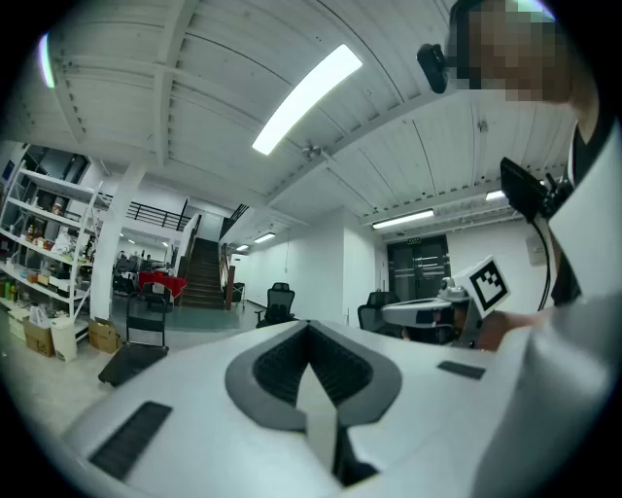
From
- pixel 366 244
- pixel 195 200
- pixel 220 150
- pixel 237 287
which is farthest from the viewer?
pixel 195 200

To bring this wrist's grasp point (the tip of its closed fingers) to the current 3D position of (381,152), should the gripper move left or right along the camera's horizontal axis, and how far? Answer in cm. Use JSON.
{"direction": "right", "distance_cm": 95.0}

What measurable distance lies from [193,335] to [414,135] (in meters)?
4.041

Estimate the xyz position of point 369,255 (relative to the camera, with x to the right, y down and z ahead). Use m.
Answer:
(1.546, 0.142, 3.518)

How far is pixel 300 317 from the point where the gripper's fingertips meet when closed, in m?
3.468

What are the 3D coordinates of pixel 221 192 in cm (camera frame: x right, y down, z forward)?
(-154.6, -102.3, 227.7)

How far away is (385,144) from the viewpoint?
146.5cm

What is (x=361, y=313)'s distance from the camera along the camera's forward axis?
4.575 ft

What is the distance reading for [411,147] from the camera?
141.1 cm

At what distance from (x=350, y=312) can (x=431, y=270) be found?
2.955 m

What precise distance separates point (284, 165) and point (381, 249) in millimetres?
3726

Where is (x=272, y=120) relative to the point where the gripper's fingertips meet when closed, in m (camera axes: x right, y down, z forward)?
(-0.310, -1.150, 0.870)

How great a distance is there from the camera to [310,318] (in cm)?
299.9

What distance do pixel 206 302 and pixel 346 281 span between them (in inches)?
150.72

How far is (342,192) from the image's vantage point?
2.554 m

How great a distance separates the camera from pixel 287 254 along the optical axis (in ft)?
13.689

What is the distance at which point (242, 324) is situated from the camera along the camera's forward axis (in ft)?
8.714

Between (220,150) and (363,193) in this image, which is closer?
(220,150)

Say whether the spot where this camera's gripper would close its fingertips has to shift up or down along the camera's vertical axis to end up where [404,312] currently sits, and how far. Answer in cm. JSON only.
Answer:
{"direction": "down", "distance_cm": 3.7}

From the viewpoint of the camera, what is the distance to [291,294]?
8.549 ft

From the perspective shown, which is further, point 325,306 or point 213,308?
point 213,308

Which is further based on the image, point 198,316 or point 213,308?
point 213,308

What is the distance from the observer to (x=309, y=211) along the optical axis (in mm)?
3350

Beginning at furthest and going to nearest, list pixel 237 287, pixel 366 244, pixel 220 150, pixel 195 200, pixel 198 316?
pixel 195 200
pixel 237 287
pixel 366 244
pixel 198 316
pixel 220 150

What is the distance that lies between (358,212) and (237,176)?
2603mm

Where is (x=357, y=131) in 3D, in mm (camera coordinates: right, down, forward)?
(543, -1314, 1325)

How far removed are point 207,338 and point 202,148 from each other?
2.869m
